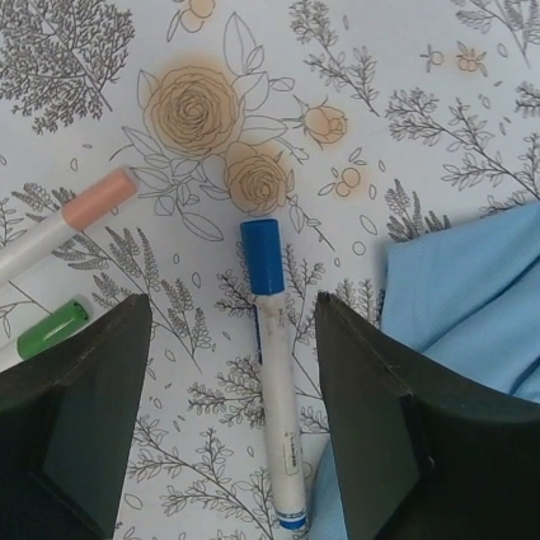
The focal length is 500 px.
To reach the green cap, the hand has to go left.
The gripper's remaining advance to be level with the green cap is 3.0 centimeters.
